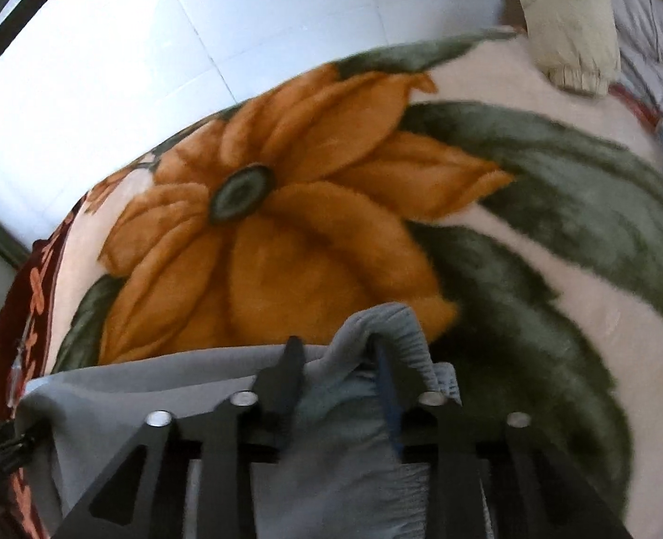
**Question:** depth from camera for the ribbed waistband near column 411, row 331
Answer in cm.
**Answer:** 11.9 centimeters

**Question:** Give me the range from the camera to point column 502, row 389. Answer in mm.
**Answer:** 106 millimeters

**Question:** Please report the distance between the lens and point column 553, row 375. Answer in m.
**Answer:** 0.098 meters

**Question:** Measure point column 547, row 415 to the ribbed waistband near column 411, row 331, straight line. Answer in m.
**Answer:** 0.079 meters

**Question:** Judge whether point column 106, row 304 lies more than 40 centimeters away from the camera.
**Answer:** no

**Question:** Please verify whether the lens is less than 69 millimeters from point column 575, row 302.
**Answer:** no

